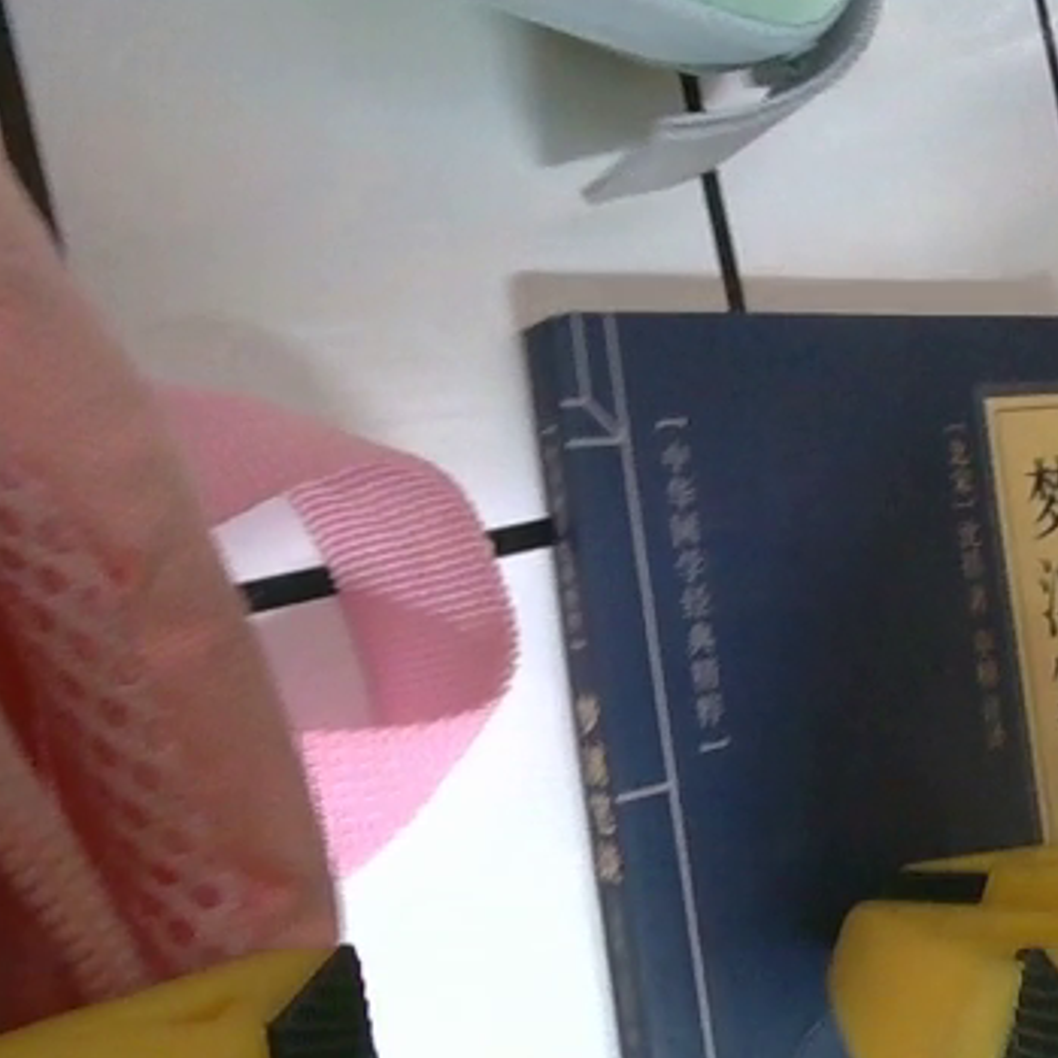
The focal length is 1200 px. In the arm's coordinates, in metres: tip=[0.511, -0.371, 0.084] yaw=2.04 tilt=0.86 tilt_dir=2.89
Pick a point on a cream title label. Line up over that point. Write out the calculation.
Cream title label: at (1050, 607)
Going straight down, the gripper lands at: (347, 906)
Offset right in the image: about 0.126 m
Offset up in the image: about 0.045 m
Image right, in the arm's axes = (cos(yaw), sin(yaw)) = (cos(2.04), sin(2.04)) = (-0.452, 0.892)
Image up, in the arm's axes = (-sin(yaw), cos(yaw)) = (-0.892, -0.452)
Move = offset right * image right + offset up * image up = 0.126 * (-0.452, 0.892) + 0.045 * (-0.892, -0.452) = (-0.097, 0.092) m
Target = tip + move = (0.511, -0.371) + (-0.097, 0.092) = (0.414, -0.279) m
Distance to move = sqrt((-0.097)^2 + 0.092^2) = 0.134 m
Lined up before the move (within 0.02 m)? 0.134 >= 0.02, so no
